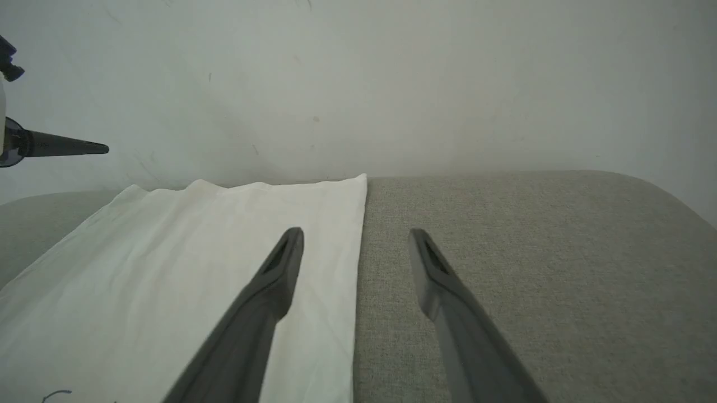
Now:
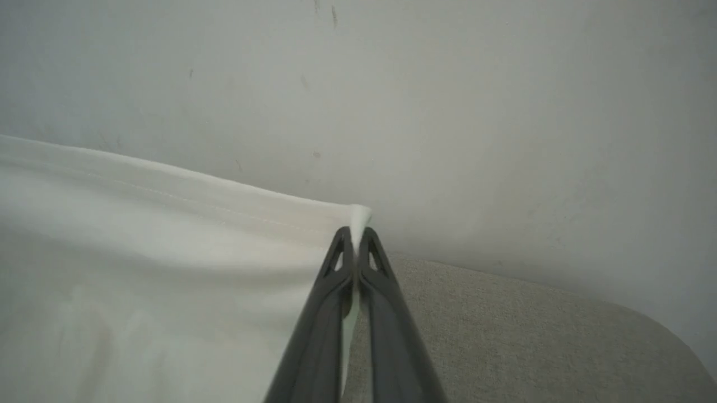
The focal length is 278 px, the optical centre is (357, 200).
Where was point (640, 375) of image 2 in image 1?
[614, 193]
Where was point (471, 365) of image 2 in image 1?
[472, 204]
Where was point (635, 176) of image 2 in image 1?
[568, 56]
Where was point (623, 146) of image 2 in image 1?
[549, 33]
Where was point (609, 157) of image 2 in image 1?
[542, 45]
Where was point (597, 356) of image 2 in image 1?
[575, 188]
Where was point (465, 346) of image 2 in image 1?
[465, 196]
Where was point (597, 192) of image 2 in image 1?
[546, 79]
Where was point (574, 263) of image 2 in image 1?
[554, 154]
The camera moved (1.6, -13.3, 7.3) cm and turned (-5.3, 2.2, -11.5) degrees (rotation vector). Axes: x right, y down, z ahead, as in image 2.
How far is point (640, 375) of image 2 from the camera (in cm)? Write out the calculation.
Match in image 1: (614, 193)
Lens distortion: too large to triangulate
Estimated depth ~ 22.3 cm
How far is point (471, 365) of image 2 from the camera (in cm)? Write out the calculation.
Match in image 1: (472, 204)
Lens distortion: small
Without the rotation = (472, 204) rotated by (5.3, -2.2, 11.5) degrees = (459, 200)
Disparity in y = 200 - 365 = -165 px
Pixels from centre = 200 - 200 = 0 px
Depth = (focal length * move down - pixels from centre * move ahead) / disparity = (278 * (-13.3) - 0 * 7.3) / (-165) = (-3697.4 - 0) / (-165) = -3697.4 / (-165) = 22.4 cm
